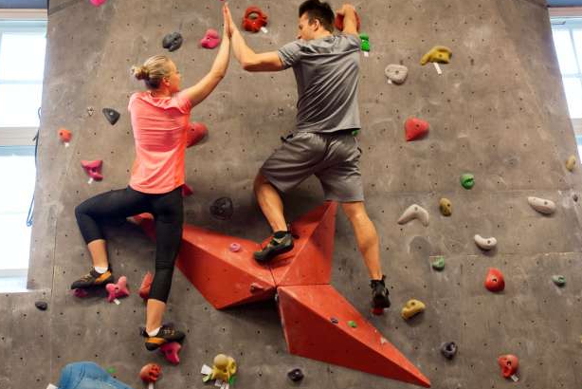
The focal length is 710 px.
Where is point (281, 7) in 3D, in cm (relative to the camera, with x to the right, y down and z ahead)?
(-5, -99, 380)

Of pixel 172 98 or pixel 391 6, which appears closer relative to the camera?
pixel 172 98

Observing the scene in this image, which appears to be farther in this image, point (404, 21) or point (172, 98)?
point (404, 21)

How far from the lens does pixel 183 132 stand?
3221 millimetres

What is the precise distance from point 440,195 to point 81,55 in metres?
1.96

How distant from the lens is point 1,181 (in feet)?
13.7

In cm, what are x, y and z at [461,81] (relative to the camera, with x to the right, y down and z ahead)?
(89, -59, 376)

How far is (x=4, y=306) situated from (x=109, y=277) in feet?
1.60

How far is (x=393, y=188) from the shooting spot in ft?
11.6

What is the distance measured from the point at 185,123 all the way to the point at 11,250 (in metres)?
1.53

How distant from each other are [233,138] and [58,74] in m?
0.99

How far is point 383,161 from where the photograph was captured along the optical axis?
3.59 metres

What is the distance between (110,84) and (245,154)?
0.77 meters

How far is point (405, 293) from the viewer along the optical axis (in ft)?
11.1

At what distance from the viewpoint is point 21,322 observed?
10.5 ft

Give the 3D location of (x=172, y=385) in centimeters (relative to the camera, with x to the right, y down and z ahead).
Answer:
(-52, 84, 314)

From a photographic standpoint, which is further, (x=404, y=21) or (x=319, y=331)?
(x=404, y=21)

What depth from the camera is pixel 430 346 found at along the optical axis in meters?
3.29

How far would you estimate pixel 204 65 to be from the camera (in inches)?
143

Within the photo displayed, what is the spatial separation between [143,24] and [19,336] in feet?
5.48

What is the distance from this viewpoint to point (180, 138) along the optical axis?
3.21 meters
